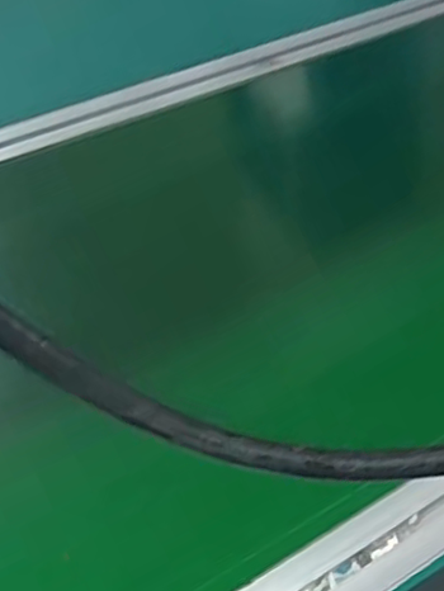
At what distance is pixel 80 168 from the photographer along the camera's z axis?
2.728 m

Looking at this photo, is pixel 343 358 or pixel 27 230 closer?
pixel 343 358

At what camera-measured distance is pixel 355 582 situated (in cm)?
35.1

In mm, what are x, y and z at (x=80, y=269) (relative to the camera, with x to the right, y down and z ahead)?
(-524, -93, 2797)

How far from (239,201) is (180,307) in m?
0.486

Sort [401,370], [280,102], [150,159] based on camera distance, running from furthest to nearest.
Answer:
[150,159]
[280,102]
[401,370]

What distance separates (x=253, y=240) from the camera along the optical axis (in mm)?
2764

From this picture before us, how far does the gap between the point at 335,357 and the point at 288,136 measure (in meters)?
1.129

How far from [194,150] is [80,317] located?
0.761 meters

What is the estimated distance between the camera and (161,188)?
276.4 centimetres

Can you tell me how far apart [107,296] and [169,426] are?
2751 mm

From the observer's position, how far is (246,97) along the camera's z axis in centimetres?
255.9

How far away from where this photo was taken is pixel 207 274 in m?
2.838

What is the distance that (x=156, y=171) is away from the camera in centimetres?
273.3

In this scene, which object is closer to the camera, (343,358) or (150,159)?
(343,358)

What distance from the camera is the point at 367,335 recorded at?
5.035 ft

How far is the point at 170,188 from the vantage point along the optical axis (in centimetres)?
275.7

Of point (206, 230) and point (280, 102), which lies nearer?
point (280, 102)

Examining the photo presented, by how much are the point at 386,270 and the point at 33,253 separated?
1.576 meters

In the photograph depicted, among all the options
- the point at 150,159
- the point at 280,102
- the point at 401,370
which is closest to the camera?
the point at 401,370

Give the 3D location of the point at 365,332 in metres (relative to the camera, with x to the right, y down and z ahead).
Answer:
(0.307, 0.079, 1.538)

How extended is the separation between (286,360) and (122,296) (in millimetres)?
1302

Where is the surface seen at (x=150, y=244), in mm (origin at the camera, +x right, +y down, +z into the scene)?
(-266, -189, 2801)
